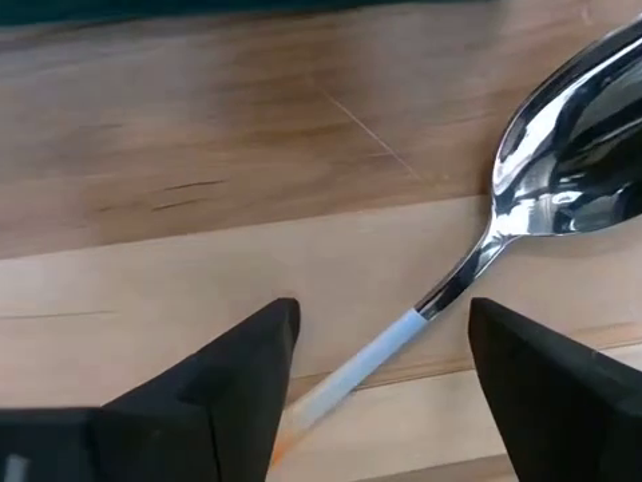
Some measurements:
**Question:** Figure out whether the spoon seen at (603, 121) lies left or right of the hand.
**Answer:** right

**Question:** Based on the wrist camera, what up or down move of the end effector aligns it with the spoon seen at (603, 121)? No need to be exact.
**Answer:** up by 0.05 m

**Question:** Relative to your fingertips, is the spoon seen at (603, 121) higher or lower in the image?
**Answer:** higher

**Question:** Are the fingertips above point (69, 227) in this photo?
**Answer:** no

